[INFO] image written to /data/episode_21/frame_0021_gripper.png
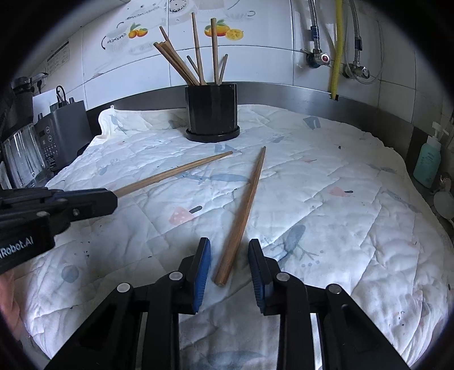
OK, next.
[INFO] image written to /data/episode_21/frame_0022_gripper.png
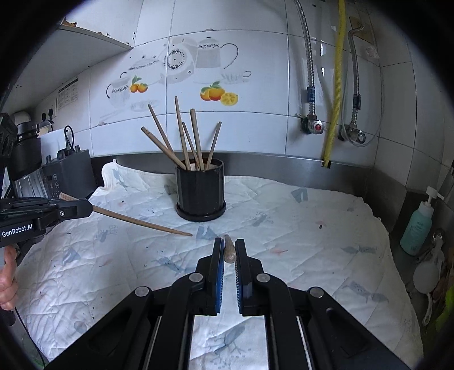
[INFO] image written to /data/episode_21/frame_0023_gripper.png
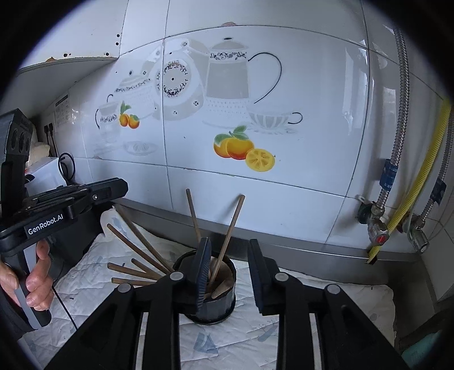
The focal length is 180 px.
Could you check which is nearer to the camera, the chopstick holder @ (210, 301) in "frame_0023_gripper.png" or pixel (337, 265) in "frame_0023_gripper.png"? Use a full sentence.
Comparing how far the chopstick holder @ (210, 301) in "frame_0023_gripper.png" and pixel (337, 265) in "frame_0023_gripper.png" are from the camera, the nearer is the chopstick holder @ (210, 301) in "frame_0023_gripper.png".
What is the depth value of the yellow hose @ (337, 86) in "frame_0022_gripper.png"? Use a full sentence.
The estimated depth of the yellow hose @ (337, 86) in "frame_0022_gripper.png" from the camera is 31.1 cm.
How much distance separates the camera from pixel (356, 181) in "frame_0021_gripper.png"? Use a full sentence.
The distance between the lens and pixel (356, 181) in "frame_0021_gripper.png" is 20.1 cm.
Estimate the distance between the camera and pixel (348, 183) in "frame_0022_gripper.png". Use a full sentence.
The distance between the lens and pixel (348, 183) in "frame_0022_gripper.png" is 43.5 cm.
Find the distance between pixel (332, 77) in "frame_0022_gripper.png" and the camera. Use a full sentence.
The distance between the camera and pixel (332, 77) in "frame_0022_gripper.png" comes out to 33.5 cm.
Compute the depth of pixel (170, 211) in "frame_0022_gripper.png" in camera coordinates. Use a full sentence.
The range from the camera to pixel (170, 211) in "frame_0022_gripper.png" is 38.9 cm.
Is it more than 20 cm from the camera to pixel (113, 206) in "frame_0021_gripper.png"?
No
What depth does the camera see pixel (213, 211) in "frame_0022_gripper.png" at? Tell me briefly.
The depth at pixel (213, 211) in "frame_0022_gripper.png" is 36.7 cm.
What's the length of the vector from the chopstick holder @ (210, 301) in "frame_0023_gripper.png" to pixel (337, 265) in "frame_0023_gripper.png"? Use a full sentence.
The estimated distance from pixel (337, 265) in "frame_0023_gripper.png" to the chopstick holder @ (210, 301) in "frame_0023_gripper.png" is 25.8 cm.
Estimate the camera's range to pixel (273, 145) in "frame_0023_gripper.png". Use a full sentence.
From where the picture was taken, pixel (273, 145) in "frame_0023_gripper.png" is about 24.9 cm away.
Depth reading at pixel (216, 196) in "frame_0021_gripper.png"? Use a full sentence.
Pixel (216, 196) in "frame_0021_gripper.png" has a depth from the camera of 18.1 cm.
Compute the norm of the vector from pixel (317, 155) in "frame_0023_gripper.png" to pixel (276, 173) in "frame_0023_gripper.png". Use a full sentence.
Taking depth into account, pixel (317, 155) in "frame_0023_gripper.png" and pixel (276, 173) in "frame_0023_gripper.png" are 7.2 cm apart.
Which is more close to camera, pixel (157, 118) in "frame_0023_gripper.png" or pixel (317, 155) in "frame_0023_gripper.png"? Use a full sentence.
Comparing pixel (157, 118) in "frame_0023_gripper.png" with pixel (317, 155) in "frame_0023_gripper.png", the nearer to the camera is pixel (317, 155) in "frame_0023_gripper.png".
